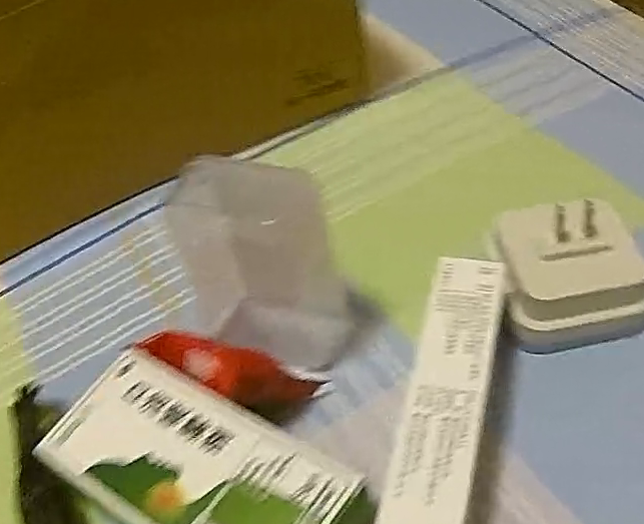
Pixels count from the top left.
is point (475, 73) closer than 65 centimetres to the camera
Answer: Yes
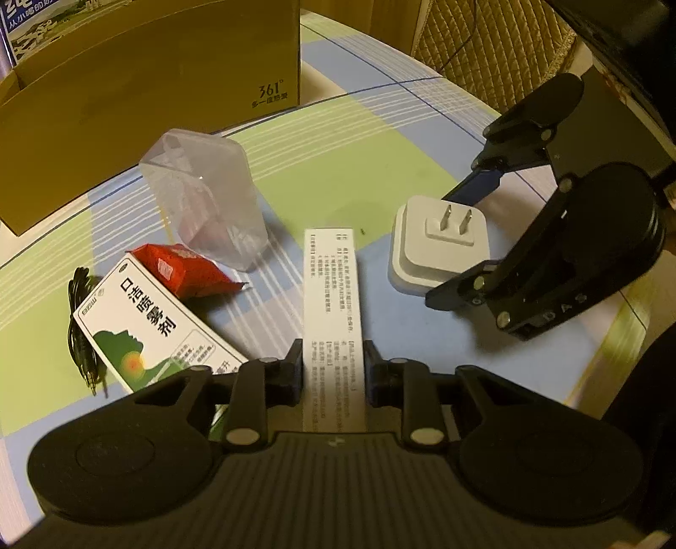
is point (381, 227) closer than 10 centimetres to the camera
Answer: No
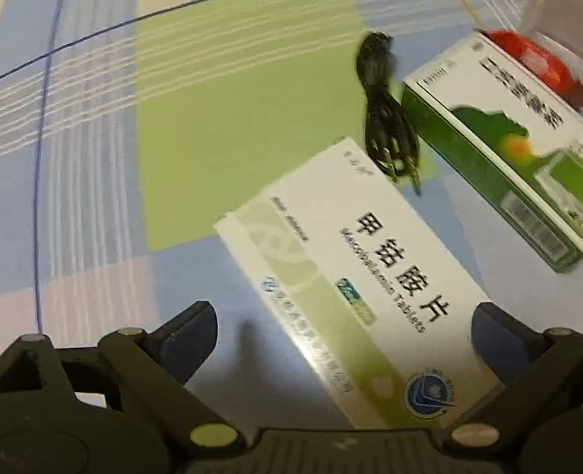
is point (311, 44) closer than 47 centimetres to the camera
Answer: Yes
